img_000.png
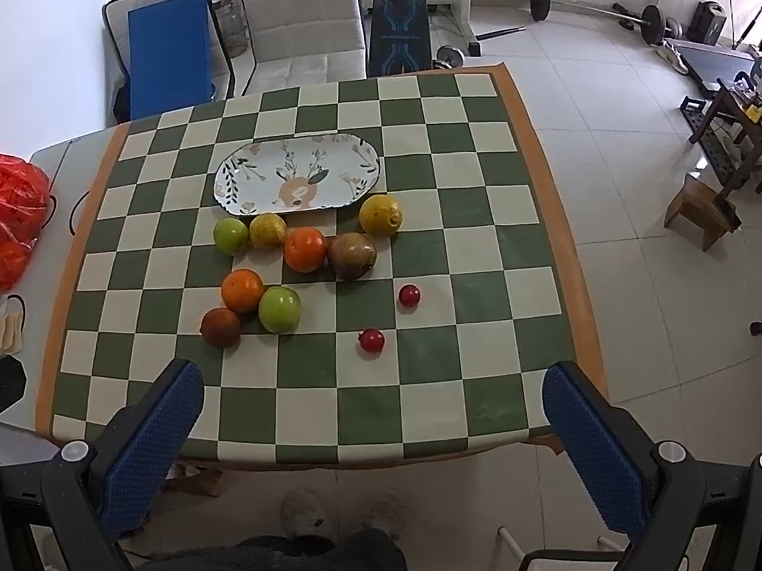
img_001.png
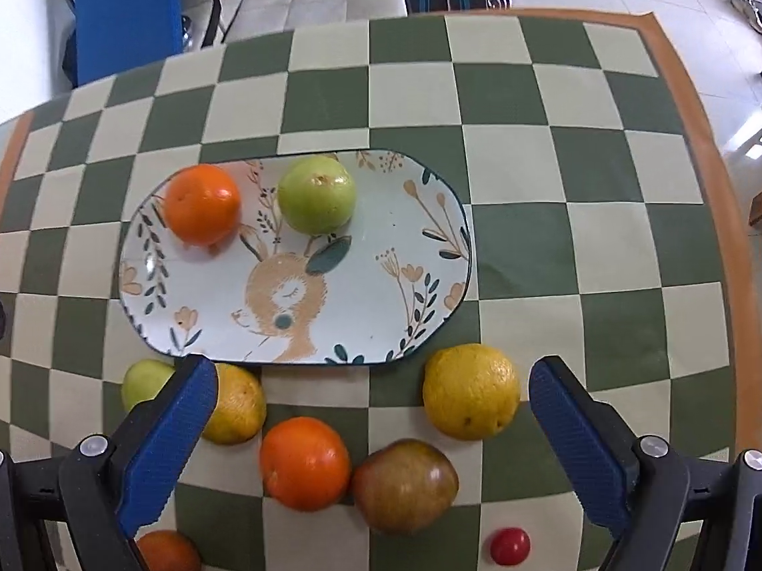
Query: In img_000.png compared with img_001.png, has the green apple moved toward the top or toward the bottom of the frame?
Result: Toward the bottom.
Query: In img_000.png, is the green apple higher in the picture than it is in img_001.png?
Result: No.
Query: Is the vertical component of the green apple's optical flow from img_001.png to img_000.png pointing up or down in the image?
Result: Down.
